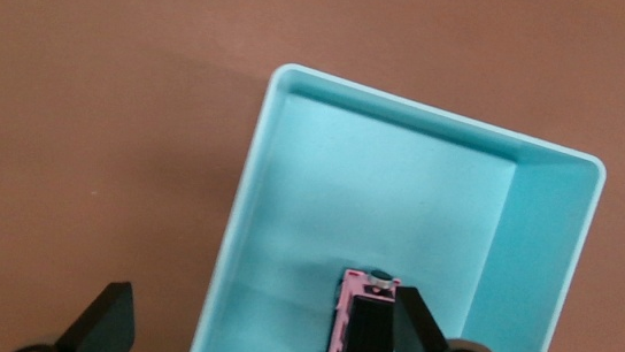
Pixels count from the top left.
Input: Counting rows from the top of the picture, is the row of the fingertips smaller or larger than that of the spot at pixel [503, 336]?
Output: Smaller.
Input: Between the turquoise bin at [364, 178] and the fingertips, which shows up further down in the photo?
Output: The fingertips.
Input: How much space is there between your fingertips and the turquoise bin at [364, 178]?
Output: 253 mm.
